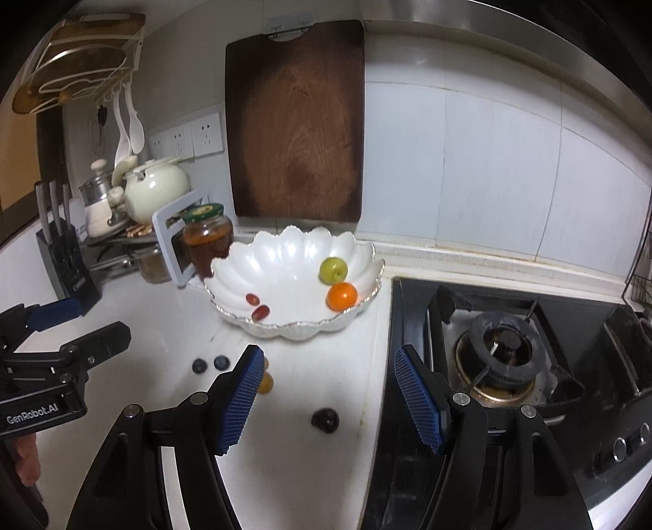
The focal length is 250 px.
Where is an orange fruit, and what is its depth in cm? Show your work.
Position in the image: (342, 295)
Opposite edges: (327, 303), (355, 289)
Apparent size = sqrt((355 - 327)^2 + (303 - 289)^2) = 31 px
Real size: about 4.8 cm
Distance = focal length * real size / apparent size = 250 * 4.8 / 31 = 38.7 cm
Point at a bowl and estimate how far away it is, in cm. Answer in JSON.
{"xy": [277, 269], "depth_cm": 48.2}
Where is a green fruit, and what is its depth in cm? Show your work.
Position in the image: (333, 269)
Opposite edges: (319, 270), (347, 270)
Apparent size = 347 - 319 = 28 px
Real size: about 4.8 cm
Distance = focal length * real size / apparent size = 250 * 4.8 / 28 = 42.9 cm
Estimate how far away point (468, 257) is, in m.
0.455
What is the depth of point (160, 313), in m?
0.397
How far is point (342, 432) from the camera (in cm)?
23.2
